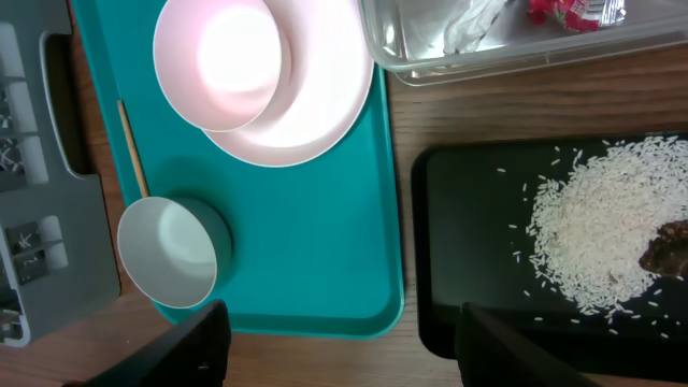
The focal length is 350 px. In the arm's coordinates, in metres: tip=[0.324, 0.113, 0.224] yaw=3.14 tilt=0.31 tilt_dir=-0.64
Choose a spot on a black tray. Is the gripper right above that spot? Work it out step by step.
Black tray: at (469, 203)
Going straight down, the gripper lands at: (407, 170)
Offset right in the picture ≈ 0.055 m
Offset up in the picture ≈ -0.027 m
Picture right, in the arm's axes = (cos(yaw), sin(yaw)) = (cos(3.14), sin(3.14)) = (-1.000, 0.002)
Picture up, in the arm's axes = (-sin(yaw), cos(yaw)) = (-0.002, -1.000)
Move = offset right × picture right + offset up × picture up = 0.055 × (-1.000, 0.002) + (-0.027) × (-0.002, -1.000) = (-0.055, 0.027) m
New position = tip + move = (0.324, 0.113) + (-0.055, 0.027) = (0.269, 0.140) m
Length of the move = √((-0.055)² + 0.027²) = 0.061 m
Lined up (within 0.02 m)? 0.061 ≥ 0.02, so no
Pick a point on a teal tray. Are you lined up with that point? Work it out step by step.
Teal tray: at (309, 213)
Going straight down, the gripper lands at: (407, 170)
Offset right in the picture ≈ -0.094 m
Offset up in the picture ≈ -0.048 m
Picture right, in the arm's axes = (cos(yaw), sin(yaw)) = (cos(3.14), sin(3.14)) = (-1.000, 0.002)
Picture up, in the arm's axes = (-sin(yaw), cos(yaw)) = (-0.002, -1.000)
Move = offset right × picture right + offset up × picture up = -0.094 × (-1.000, 0.002) + (-0.048) × (-0.002, -1.000) = (0.094, 0.048) m
New position = tip + move = (0.324, 0.113) + (0.094, 0.048) = (0.418, 0.161) m
Length of the move = √(0.094² + 0.048²) = 0.106 m
Lined up (within 0.02 m)? 0.106 ≥ 0.02, so no
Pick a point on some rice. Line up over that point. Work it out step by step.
Rice: at (600, 213)
Going straight down, the gripper lands at: (407, 170)
Offset right in the picture ≈ 0.152 m
Offset up in the picture ≈ -0.025 m
Picture right, in the arm's axes = (cos(yaw), sin(yaw)) = (cos(3.14), sin(3.14)) = (-1.000, 0.002)
Picture up, in the arm's axes = (-sin(yaw), cos(yaw)) = (-0.002, -1.000)
Move = offset right × picture right + offset up × picture up = 0.152 × (-1.000, 0.002) + (-0.025) × (-0.002, -1.000) = (-0.152, 0.025) m
New position = tip + move = (0.324, 0.113) + (-0.152, 0.025) = (0.172, 0.138) m
Length of the move = √((-0.152)² + 0.025²) = 0.154 m
Already lined up (within 0.02 m)? 0.154 ≥ 0.02, so no
